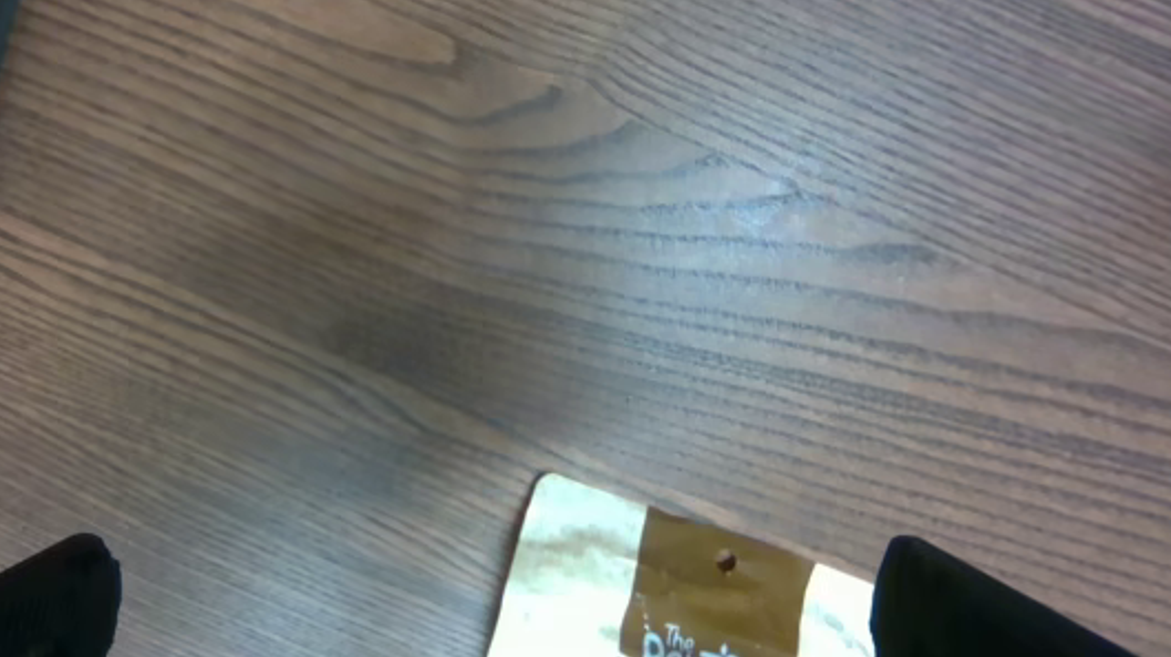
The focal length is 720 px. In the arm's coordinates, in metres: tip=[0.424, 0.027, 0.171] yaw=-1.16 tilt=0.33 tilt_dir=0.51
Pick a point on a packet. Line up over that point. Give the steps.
Packet: pixel (671, 620)
Going straight down, the gripper lands at: (499, 354)
Gap right in the picture ~ 0.069 m
Gap up in the picture ~ -0.105 m
Picture right, in the arm's axes = (cos(yaw), sin(yaw)) = (cos(-1.16), sin(-1.16)) = (0.399, -0.917)
Picture up, in the arm's axes = (-sin(yaw), cos(yaw)) = (0.917, 0.399)
Move = gap right * picture right + gap up * picture up = 0.069 * (0.399, -0.917) + (-0.105) * (0.917, 0.399) = (-0.069, -0.105) m
New position = tip + move = (0.424, 0.027) + (-0.069, -0.105) = (0.355, -0.078) m
Distance to move = sqrt((-0.069)**2 + (-0.105)**2) = 0.126 m
Lined up to begin with (within 0.02 m)? 0.126 >= 0.02, so no
